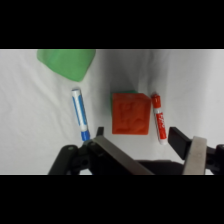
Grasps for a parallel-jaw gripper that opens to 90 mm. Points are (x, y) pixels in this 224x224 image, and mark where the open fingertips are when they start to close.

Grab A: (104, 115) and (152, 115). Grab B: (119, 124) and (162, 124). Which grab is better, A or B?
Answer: A

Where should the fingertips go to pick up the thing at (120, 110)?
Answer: [[105, 111], [151, 112]]

